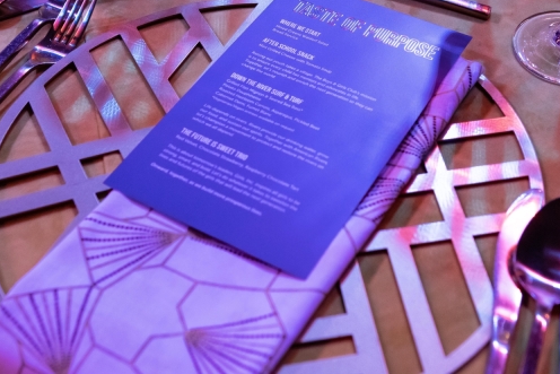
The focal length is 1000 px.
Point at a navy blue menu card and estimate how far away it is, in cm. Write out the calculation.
Pixel: (292, 125)
Edge pixels: (174, 217), (421, 20)
Size in the image = sqrt((421 - 174)^2 + (217 - 20)^2) = 316 px
Real size: about 19.1 cm
Depth = focal length * real size / size in the image = 1000 * 19.1 / 316 = 60.4 cm
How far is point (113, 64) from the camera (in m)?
0.659
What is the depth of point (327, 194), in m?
0.570
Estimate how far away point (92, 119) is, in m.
0.626
